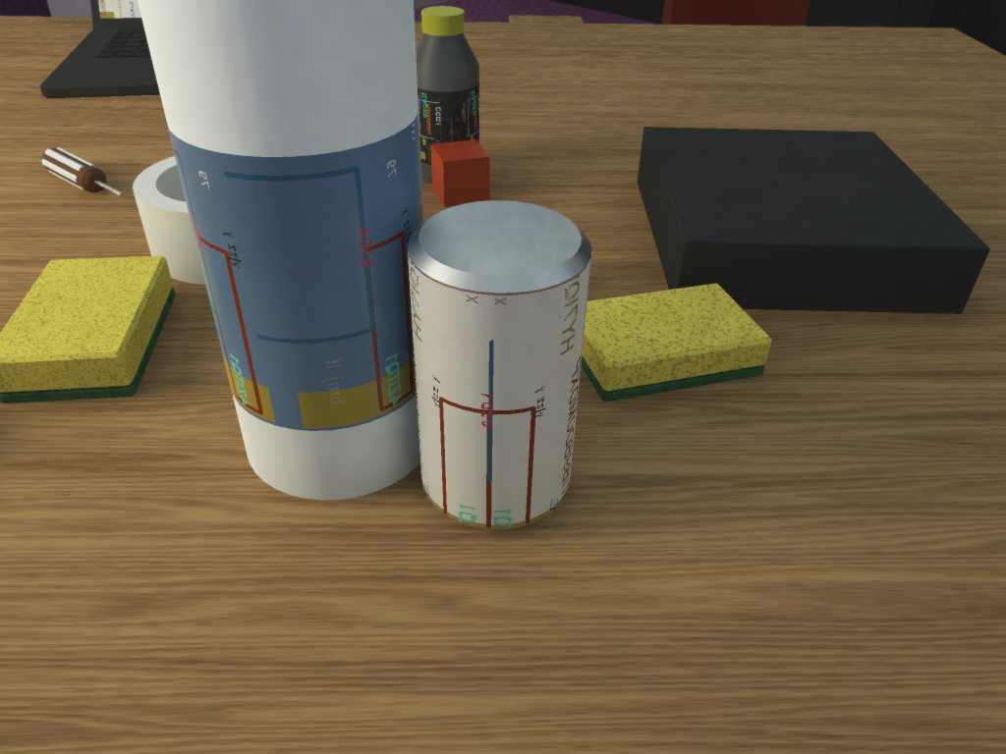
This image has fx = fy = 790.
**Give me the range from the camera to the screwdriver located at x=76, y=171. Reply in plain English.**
It's roughly 58 cm from the lens.

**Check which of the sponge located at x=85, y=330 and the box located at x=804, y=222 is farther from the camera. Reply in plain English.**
The box, I'd say.

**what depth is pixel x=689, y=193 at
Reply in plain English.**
Around 50 cm.

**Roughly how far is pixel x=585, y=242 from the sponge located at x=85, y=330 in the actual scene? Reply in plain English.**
About 27 cm, straight-line.

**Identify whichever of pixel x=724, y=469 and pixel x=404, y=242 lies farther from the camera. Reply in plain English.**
Pixel x=724, y=469 lies farther out.

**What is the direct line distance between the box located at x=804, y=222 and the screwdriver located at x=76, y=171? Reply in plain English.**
roughly 51 cm

